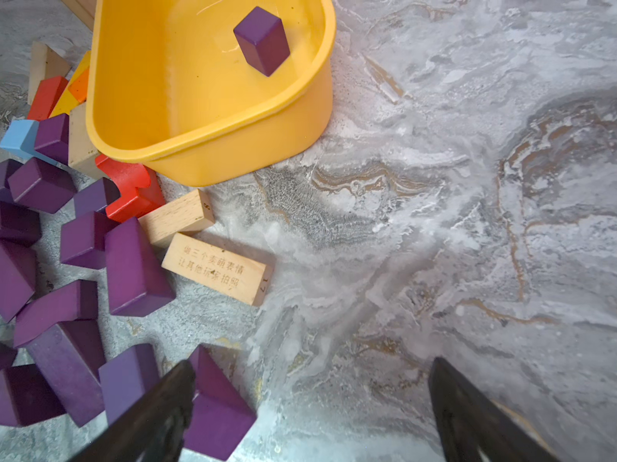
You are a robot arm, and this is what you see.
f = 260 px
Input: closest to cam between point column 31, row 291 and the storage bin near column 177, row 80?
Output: Point column 31, row 291
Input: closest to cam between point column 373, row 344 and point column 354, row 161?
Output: Point column 373, row 344
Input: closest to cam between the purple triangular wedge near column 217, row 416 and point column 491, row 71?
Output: The purple triangular wedge near column 217, row 416
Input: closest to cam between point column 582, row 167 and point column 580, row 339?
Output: Point column 580, row 339
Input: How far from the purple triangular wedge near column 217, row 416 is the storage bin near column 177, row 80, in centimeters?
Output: 26.1 cm
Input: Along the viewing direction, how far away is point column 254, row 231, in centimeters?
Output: 18.8 cm
